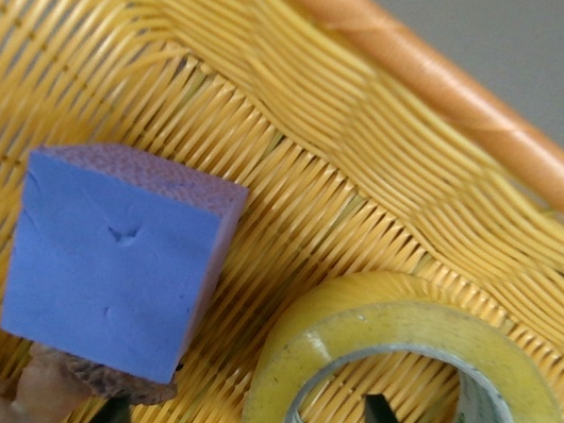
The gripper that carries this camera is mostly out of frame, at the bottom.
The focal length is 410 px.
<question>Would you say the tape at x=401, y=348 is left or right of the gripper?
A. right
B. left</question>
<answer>A. right</answer>
